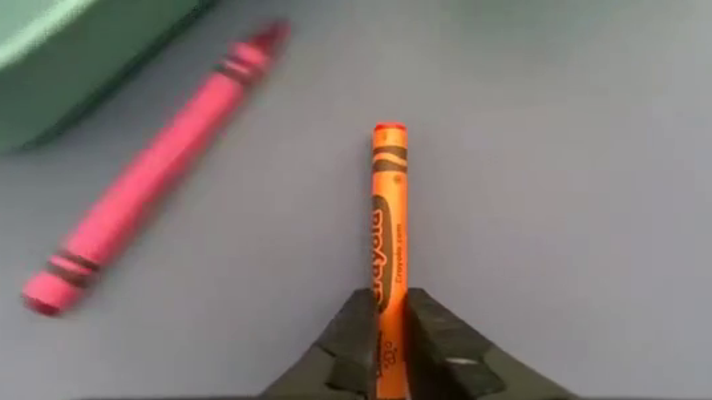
best vertical move in the frame to get away from the orange crayon at (391, 133): down
Carrying the green tray at (28, 55) to the orange crayon at (391, 133) means a horizontal move to the right in the frame.
Gripper direction (vertical, image) to get closer to the green tray at (28, 55): up.
Left/right direction to push the orange crayon at (391, 133) to the pink crayon at (102, 234): left.
